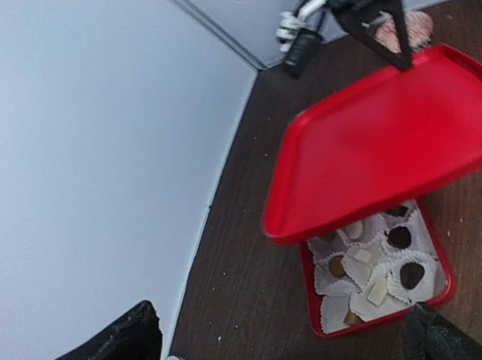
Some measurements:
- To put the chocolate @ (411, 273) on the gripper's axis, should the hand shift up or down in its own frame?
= down
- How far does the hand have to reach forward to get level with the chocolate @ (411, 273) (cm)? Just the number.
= 18.9
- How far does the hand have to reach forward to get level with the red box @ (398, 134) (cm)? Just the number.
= 13.8
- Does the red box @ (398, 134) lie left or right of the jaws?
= right
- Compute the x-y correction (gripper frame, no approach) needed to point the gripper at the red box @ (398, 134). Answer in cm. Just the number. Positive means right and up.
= 8.6, 2.5
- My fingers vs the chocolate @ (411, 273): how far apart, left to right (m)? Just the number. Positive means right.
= 0.163
